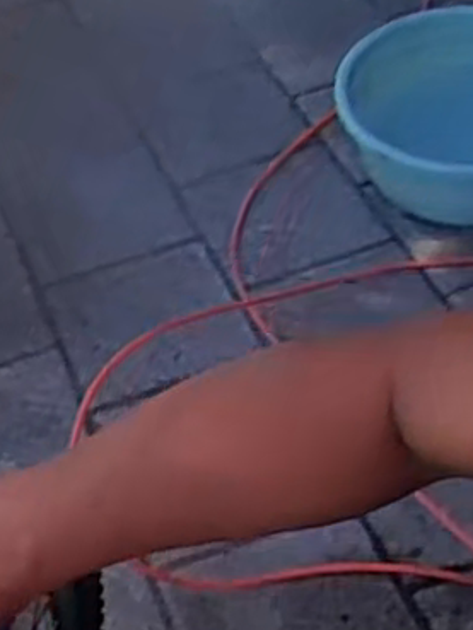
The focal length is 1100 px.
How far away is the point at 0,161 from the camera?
67.74 inches

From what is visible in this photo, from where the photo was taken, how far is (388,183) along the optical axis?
5.104ft

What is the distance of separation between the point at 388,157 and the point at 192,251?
311 mm

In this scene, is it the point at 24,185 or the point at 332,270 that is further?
the point at 24,185

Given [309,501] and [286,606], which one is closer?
[309,501]

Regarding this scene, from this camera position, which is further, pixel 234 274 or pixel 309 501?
pixel 234 274

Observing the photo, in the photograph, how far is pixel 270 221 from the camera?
1.62m

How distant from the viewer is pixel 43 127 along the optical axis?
1.79 m

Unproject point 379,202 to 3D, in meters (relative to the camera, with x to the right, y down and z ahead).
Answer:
(0.204, -0.160, 1.592)

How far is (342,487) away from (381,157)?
1.07m

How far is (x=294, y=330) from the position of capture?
4.882 ft

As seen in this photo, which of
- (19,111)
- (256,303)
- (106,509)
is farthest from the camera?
(19,111)

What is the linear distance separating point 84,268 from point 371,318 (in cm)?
42.0

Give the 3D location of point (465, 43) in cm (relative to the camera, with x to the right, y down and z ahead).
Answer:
(32.8, -39.0, 161.9)

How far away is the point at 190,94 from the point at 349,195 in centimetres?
38.8

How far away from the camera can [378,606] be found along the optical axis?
1.18 meters

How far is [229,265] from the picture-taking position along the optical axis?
1.58 metres

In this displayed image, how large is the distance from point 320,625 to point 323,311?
470mm

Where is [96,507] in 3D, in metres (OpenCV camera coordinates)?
(-0.063, 0.087, 0.487)

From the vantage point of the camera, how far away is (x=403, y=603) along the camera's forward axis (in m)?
1.18

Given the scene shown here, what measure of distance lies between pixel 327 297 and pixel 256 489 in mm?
996

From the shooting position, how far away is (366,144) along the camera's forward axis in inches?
60.80

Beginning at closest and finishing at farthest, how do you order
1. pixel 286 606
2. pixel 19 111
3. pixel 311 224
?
1. pixel 286 606
2. pixel 311 224
3. pixel 19 111
